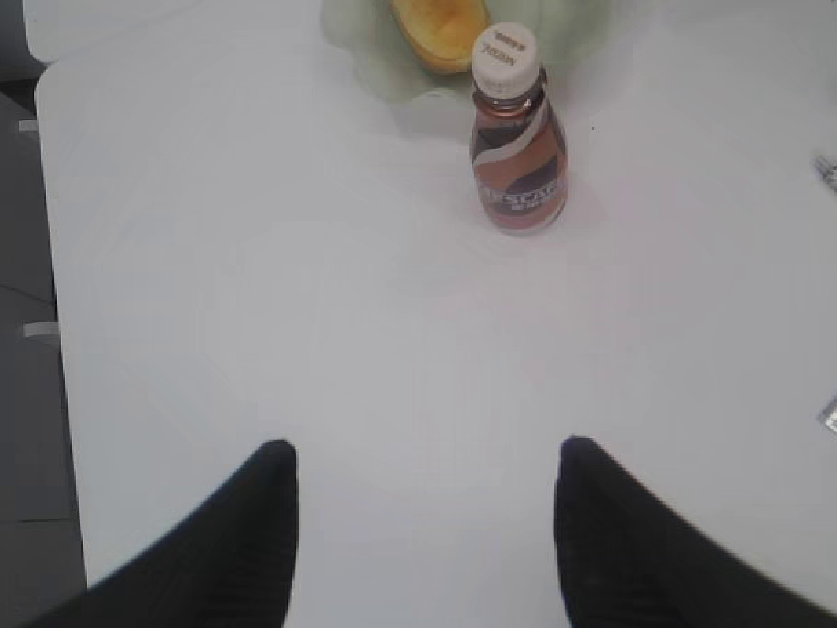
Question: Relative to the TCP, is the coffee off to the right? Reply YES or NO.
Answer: YES

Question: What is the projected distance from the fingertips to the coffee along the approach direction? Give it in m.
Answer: 0.273 m

